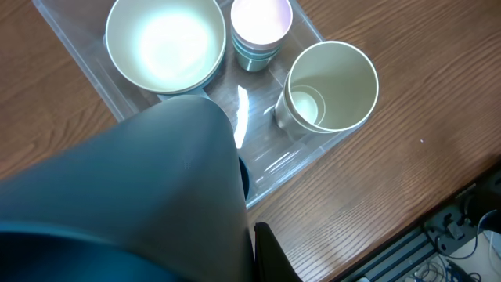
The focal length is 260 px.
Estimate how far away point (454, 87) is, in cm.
47.4
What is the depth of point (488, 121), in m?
0.474
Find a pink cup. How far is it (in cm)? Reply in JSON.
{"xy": [261, 16], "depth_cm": 31.6}
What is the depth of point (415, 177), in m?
0.464
